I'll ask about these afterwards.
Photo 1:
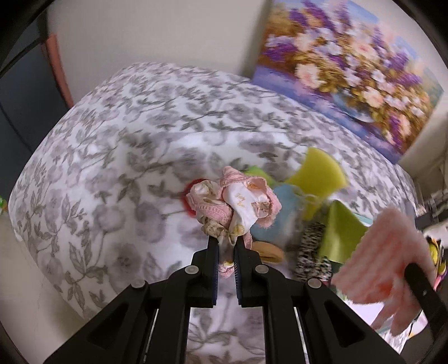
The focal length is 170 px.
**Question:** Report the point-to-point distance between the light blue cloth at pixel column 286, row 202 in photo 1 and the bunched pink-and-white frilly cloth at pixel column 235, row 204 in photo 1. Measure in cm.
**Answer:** 12.7

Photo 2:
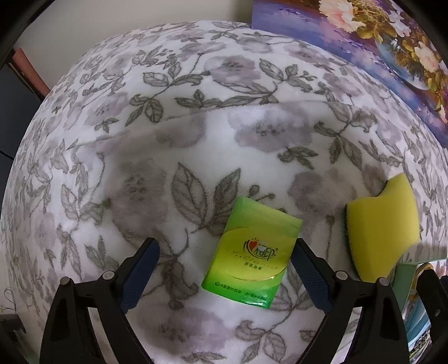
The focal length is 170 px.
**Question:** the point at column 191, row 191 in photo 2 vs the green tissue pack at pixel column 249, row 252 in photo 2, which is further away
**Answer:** point at column 191, row 191 in photo 2

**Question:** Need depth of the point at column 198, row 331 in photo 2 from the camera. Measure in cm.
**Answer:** 10.2

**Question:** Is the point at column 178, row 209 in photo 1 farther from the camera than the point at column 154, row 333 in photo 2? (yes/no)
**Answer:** yes

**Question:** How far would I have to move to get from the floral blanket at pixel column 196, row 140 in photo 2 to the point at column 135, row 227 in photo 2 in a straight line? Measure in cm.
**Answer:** 8.8

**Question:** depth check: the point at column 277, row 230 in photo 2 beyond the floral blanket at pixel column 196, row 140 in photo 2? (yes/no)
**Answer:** no

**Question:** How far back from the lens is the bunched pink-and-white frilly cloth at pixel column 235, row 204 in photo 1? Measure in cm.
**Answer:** 10.9

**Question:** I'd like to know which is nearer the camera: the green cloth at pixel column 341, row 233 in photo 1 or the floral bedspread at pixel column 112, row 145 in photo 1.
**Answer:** green cloth

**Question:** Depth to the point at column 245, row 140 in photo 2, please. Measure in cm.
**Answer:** 14.0

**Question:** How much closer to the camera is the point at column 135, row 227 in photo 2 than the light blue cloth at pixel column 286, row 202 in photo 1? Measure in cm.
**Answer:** 8.7

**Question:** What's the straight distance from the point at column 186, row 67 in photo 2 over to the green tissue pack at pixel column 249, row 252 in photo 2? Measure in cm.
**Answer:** 21.9

